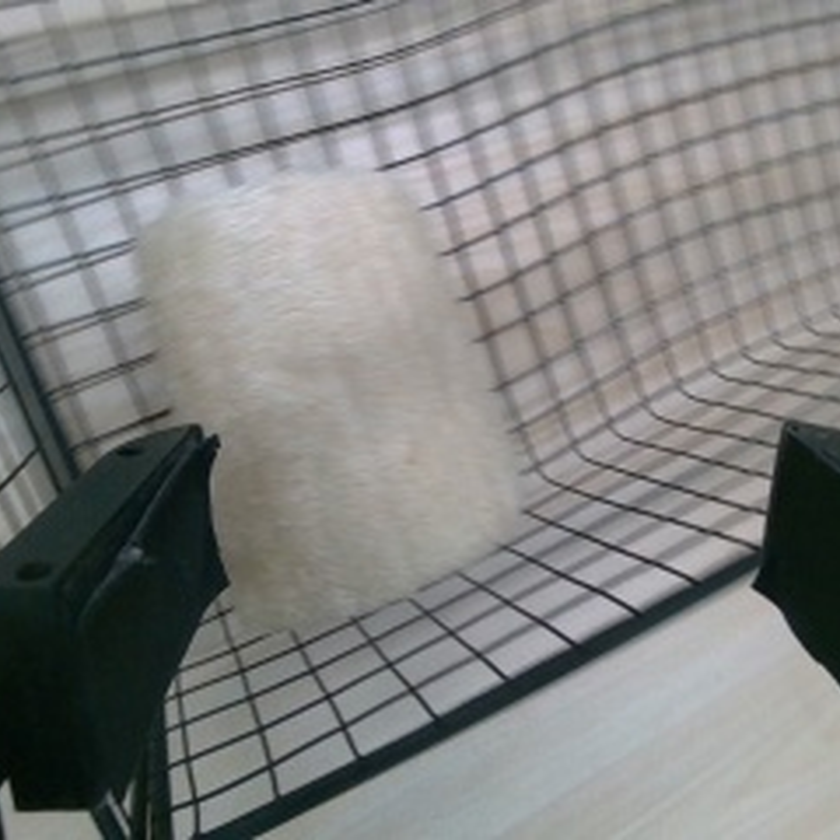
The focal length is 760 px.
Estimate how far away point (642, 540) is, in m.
0.230
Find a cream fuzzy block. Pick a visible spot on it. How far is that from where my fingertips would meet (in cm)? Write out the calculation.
Where the fingertips would meet: pixel (481, 470), depth ≈ 11.4 cm
Cream fuzzy block: pixel (320, 358), depth ≈ 13.1 cm
Forward = object depth − fingertip depth = 13.1 − 11.4 = 1.7 cm
Right of the fingertips ≈ -2.6 cm
Down from the fingertips ≈ -1.8 cm
Distance = √(forward² + right² + down²) = √(1.7² + (-2.6)² + (-1.8)²) = 3.6 cm
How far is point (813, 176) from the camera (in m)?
0.240
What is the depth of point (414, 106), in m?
0.194
